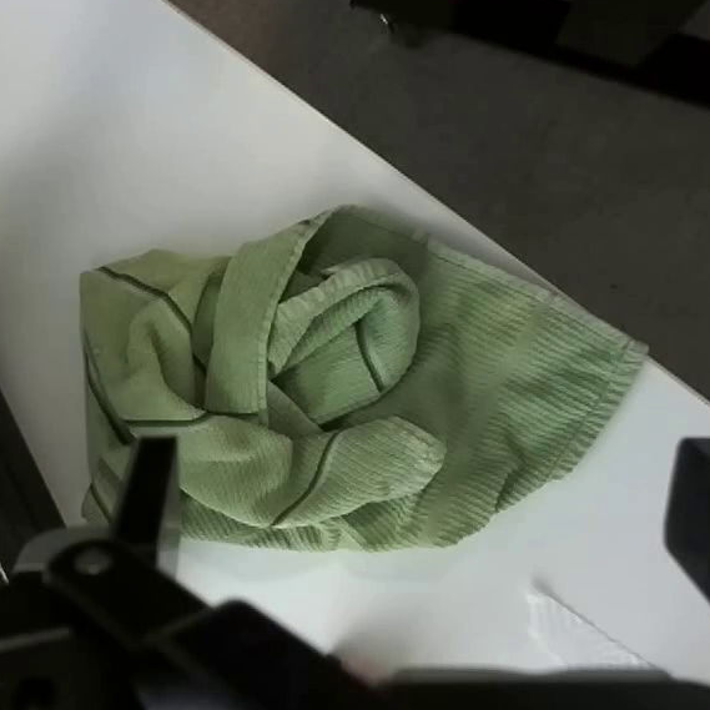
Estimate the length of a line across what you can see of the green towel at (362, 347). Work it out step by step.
True size ≈ 21.3 cm
Opposite edges: (362, 212), (362, 549)
Apparent size = 549 − 212 = 337 px
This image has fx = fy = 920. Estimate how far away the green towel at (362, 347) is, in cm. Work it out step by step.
Distance = focal length × true size ÷ apparent size = 920 × 21.3 ÷ 337 = 58.1 cm
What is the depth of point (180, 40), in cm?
59.2
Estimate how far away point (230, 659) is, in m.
0.09
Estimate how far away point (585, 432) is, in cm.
56.6
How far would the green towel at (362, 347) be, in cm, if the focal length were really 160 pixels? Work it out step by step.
Distance = focal length × true size ÷ apparent size = 160 × 21.3 ÷ 337 = 10.1 cm
